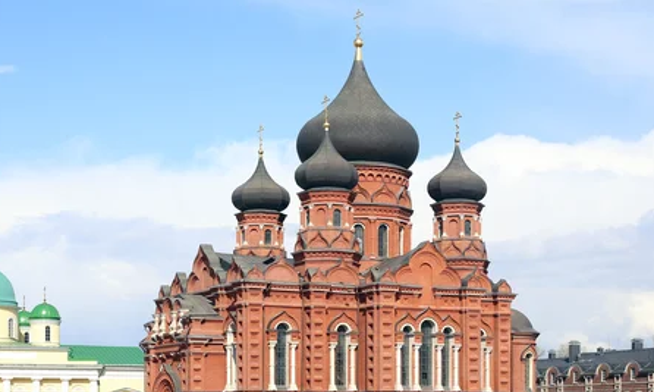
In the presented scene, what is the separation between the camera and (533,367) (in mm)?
73524

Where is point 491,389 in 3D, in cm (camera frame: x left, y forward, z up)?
(-794, 6870, -931)

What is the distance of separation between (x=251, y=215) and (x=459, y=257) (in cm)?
1106

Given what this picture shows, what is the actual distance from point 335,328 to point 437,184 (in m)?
12.4

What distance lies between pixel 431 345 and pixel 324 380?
18.8 feet

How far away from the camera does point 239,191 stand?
70440mm

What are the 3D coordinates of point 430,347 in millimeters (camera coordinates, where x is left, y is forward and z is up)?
(-4816, 66538, -7037)

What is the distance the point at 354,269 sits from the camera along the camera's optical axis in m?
65.9

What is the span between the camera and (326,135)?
2667 inches

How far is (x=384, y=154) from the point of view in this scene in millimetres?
71419

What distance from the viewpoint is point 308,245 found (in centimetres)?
6610

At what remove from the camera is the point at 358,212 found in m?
70.9

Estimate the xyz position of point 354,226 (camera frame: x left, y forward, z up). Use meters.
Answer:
(-1.33, 70.11, -1.51)

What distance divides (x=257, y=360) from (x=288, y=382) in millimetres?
1916

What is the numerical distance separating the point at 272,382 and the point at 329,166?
1047cm

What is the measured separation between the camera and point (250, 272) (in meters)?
63.0

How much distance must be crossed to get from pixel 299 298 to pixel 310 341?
198 cm

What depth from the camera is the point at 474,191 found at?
7359 cm
